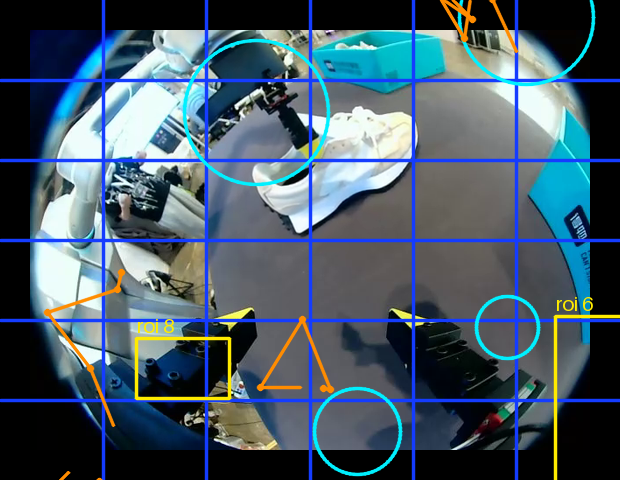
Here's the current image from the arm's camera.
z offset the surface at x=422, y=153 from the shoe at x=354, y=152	1.9 inches
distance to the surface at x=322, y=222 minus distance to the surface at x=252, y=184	-5.0 inches
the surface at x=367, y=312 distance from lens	9.1 inches
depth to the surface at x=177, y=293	67.6 inches
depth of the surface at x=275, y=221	13.8 inches
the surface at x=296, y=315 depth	10.7 inches
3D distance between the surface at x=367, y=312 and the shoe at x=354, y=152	8.2 inches
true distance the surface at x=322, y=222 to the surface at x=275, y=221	4.1 inches
